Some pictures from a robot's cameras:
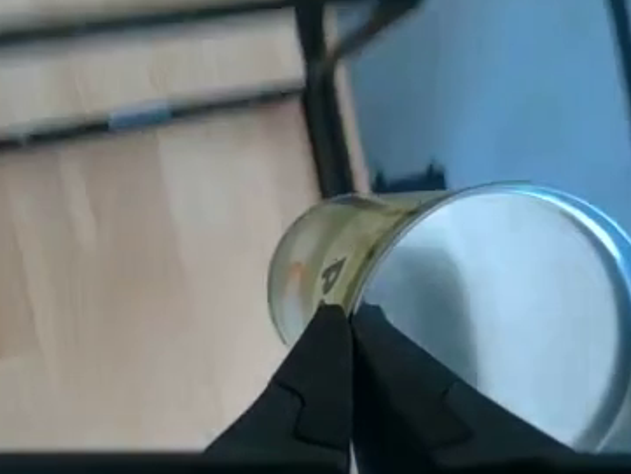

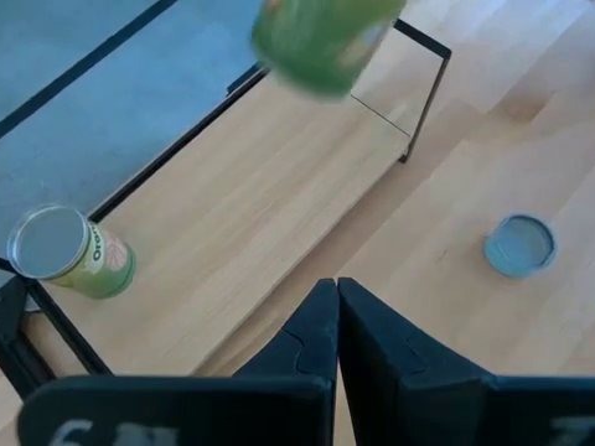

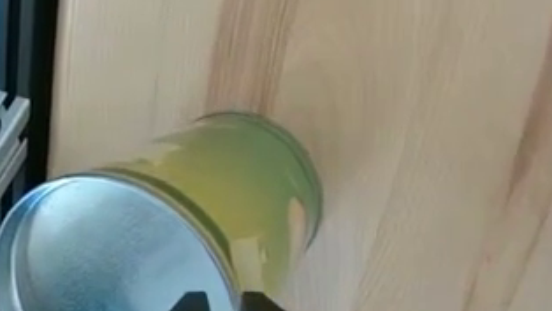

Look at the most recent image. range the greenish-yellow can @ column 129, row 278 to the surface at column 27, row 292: 3.1 centimetres
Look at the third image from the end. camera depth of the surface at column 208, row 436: 36.6 centimetres
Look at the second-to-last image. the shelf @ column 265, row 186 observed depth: 45.7 centimetres
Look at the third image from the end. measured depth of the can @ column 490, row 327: 12.5 centimetres
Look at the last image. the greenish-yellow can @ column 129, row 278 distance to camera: 13.6 centimetres
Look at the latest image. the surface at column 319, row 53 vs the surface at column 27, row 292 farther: the surface at column 319, row 53
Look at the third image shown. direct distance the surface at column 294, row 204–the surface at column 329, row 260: 4.3 centimetres
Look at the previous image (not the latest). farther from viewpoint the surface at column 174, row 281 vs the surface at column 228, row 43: the surface at column 228, row 43
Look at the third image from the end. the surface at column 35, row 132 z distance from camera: 29.1 centimetres
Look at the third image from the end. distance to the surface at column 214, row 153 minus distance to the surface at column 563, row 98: -115.1 centimetres
